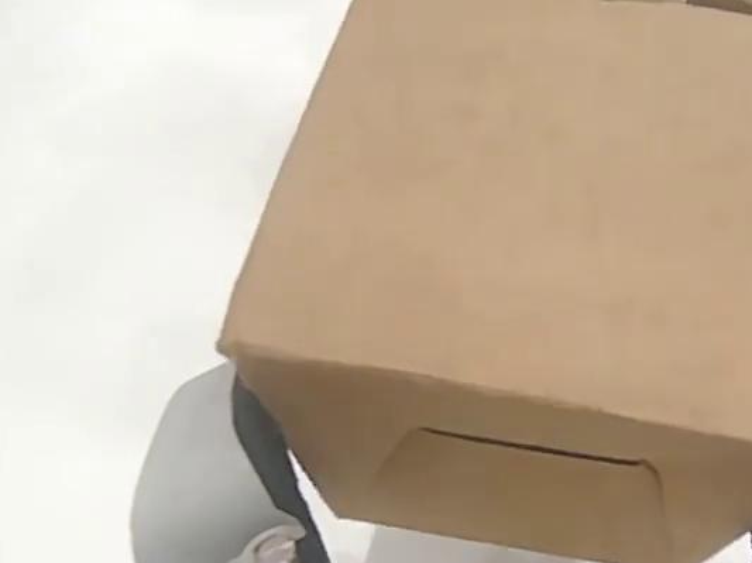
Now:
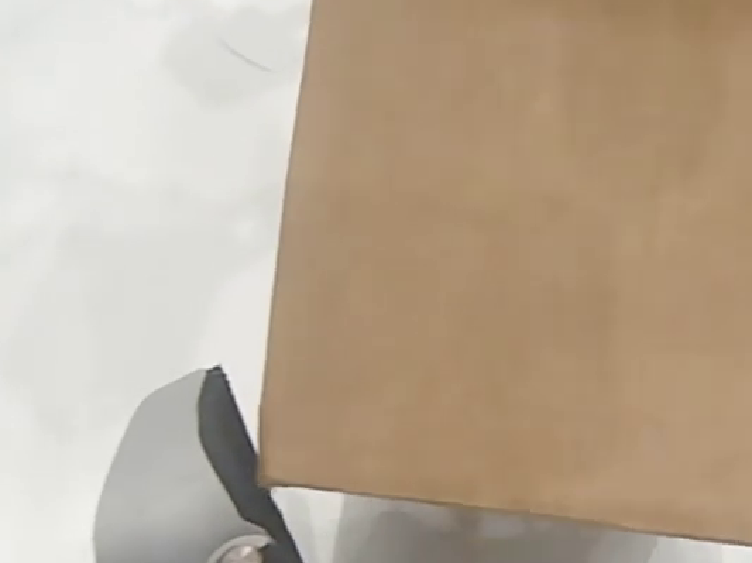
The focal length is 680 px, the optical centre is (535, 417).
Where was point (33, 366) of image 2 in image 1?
hidden
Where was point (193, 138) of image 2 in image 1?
hidden
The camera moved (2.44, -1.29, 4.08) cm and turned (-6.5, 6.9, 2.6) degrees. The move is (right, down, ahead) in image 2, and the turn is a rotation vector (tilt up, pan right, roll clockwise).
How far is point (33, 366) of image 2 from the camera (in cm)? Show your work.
Match in image 1: hidden, so can't triangulate
Depth ≈ 16.0 cm
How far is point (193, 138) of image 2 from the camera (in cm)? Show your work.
Match in image 1: hidden, so can't triangulate
Depth ≈ 20.4 cm
